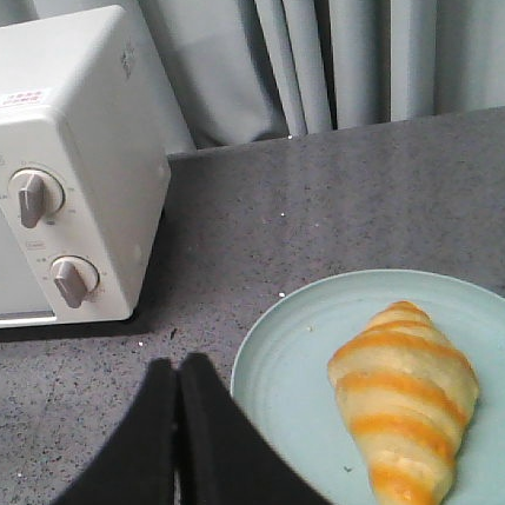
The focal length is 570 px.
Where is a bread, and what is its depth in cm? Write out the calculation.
Location: (405, 407)
Edges: (375, 315), (449, 494)
Size in pixels = sqrt((449 - 375)**2 + (494 - 315)**2) = 194 px
Physical size ~ 11.4 cm
Distance from the camera = focal length * physical size / size in pixels = 570 * 11.4 / 194 = 33.5 cm
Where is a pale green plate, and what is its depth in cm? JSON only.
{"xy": [296, 373], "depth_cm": 40.0}
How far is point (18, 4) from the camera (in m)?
0.659
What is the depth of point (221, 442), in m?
0.080
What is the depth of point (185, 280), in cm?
51.0
